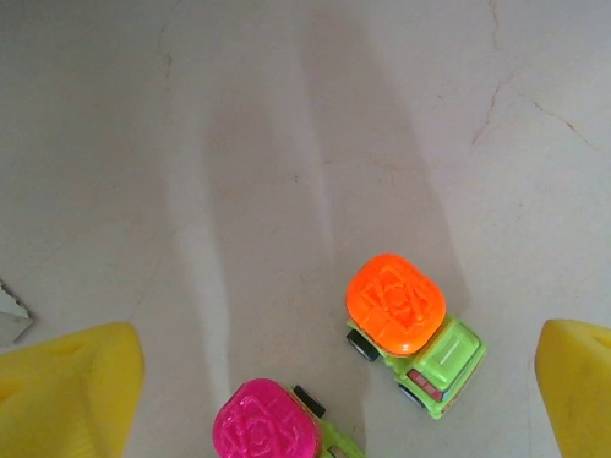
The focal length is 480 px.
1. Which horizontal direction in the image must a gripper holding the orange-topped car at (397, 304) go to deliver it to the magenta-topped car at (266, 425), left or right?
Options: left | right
left
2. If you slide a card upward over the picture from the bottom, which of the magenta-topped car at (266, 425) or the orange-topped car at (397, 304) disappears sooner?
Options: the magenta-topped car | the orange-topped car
the magenta-topped car
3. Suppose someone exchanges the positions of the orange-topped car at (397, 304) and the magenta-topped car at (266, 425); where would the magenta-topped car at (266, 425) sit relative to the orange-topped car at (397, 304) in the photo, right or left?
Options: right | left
right
